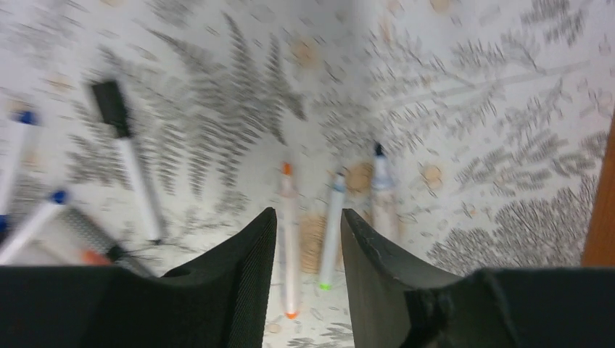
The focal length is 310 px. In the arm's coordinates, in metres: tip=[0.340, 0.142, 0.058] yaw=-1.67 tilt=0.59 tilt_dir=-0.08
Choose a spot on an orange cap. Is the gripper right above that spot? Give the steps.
Orange cap: pixel (287, 168)
Where the gripper would land: (310, 183)
Gap right in the image ≈ -0.014 m
Gap up in the image ≈ 0.011 m
Image right, in the arm's axes = (cos(yaw), sin(yaw)) = (cos(-1.67), sin(-1.67)) = (-0.099, -0.995)
Image up, in the arm's axes = (-sin(yaw), cos(yaw)) = (0.995, -0.099)
Move = gap right × image right + gap up × image up = -0.014 × (-0.099, -0.995) + 0.011 × (0.995, -0.099) = (0.012, 0.013) m
New position = tip + move = (0.340, 0.142) + (0.012, 0.013) = (0.352, 0.155) m
Distance to move = √(0.012² + 0.013²) = 0.018 m
Lined up (within 0.02 m)? 0.018 < 0.02, so yes
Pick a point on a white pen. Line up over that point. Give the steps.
White pen: pixel (338, 192)
Where the gripper would land: (310, 183)
Gap right in the image ≈ 0.018 m
Gap up in the image ≈ -0.006 m
Image right, in the arm's axes = (cos(yaw), sin(yaw)) = (cos(-1.67), sin(-1.67)) = (-0.099, -0.995)
Image up, in the arm's axes = (-sin(yaw), cos(yaw)) = (0.995, -0.099)
Move = gap right × image right + gap up × image up = 0.018 × (-0.099, -0.995) + (-0.006) × (0.995, -0.099) = (-0.008, -0.017) m
New position = tip + move = (0.340, 0.142) + (-0.008, -0.017) = (0.332, 0.125) m
Distance to move = √((-0.008)² + (-0.017)²) = 0.019 m
Lined up before moving (within 0.02 m)? 0.019 < 0.02, so yes
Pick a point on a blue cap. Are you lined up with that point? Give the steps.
Blue cap: pixel (26, 115)
Where the gripper would land: (310, 183)
Gap right in the image ≈ -0.166 m
Gap up in the image ≈ 0.045 m
Image right, in the arm's axes = (cos(yaw), sin(yaw)) = (cos(-1.67), sin(-1.67)) = (-0.099, -0.995)
Image up, in the arm's axes = (-sin(yaw), cos(yaw)) = (0.995, -0.099)
Move = gap right × image right + gap up × image up = -0.166 × (-0.099, -0.995) + 0.045 × (0.995, -0.099) = (0.061, 0.161) m
New position = tip + move = (0.340, 0.142) + (0.061, 0.161) = (0.401, 0.303) m
Distance to move = √(0.061² + 0.161²) = 0.172 m
Lined up (within 0.02 m)? 0.172 ≥ 0.02, so no
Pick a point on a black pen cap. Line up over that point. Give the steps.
Black pen cap: pixel (107, 93)
Where the gripper would land: (310, 183)
Gap right in the image ≈ -0.115 m
Gap up in the image ≈ 0.057 m
Image right, in the arm's axes = (cos(yaw), sin(yaw)) = (cos(-1.67), sin(-1.67)) = (-0.099, -0.995)
Image up, in the arm's axes = (-sin(yaw), cos(yaw)) = (0.995, -0.099)
Move = gap right × image right + gap up × image up = -0.115 × (-0.099, -0.995) + 0.057 × (0.995, -0.099) = (0.068, 0.109) m
New position = tip + move = (0.340, 0.142) + (0.068, 0.109) = (0.408, 0.251) m
Distance to move = √(0.068² + 0.109²) = 0.128 m
Lined up before moving (within 0.02 m)? 0.128 ≥ 0.02, so no
